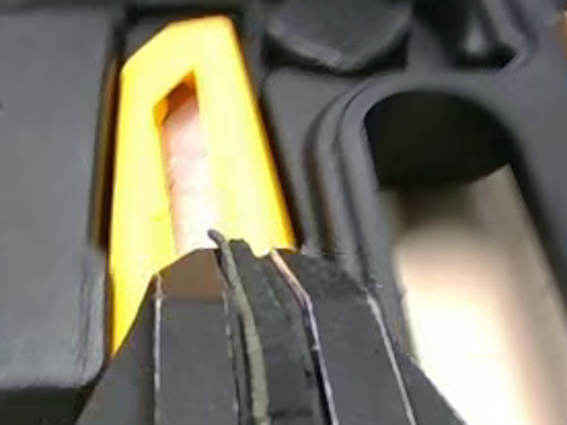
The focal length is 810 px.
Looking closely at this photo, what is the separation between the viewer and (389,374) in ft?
0.224

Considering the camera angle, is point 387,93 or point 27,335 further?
point 387,93

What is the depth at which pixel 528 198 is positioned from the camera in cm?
13.4

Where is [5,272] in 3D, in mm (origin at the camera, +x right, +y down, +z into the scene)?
(-42, 9, 119)

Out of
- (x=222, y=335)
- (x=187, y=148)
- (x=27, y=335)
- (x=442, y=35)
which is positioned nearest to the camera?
(x=222, y=335)

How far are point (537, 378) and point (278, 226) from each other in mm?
59

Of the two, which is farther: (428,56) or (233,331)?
(428,56)

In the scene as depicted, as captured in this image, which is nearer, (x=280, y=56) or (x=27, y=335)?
(x=27, y=335)

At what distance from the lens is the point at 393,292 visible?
0.119 metres

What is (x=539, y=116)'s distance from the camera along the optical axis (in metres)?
0.144

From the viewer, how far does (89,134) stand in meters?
0.141

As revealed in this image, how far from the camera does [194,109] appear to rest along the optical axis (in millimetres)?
148

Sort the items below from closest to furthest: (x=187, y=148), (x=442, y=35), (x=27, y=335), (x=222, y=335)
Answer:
1. (x=222, y=335)
2. (x=27, y=335)
3. (x=187, y=148)
4. (x=442, y=35)

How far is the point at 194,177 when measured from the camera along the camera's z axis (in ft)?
0.449

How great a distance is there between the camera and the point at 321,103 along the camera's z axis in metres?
0.152

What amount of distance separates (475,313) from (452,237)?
0.016m

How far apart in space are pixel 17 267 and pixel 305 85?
65 millimetres

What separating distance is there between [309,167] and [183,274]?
5.3 cm

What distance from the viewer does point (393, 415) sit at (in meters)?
0.064

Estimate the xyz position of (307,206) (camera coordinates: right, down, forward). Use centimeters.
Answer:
(0.4, -0.1, 13.4)

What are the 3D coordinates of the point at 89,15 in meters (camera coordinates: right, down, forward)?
(-0.040, -0.040, 0.167)

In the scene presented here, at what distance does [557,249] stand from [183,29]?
8.1 cm

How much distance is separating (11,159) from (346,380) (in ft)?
0.295
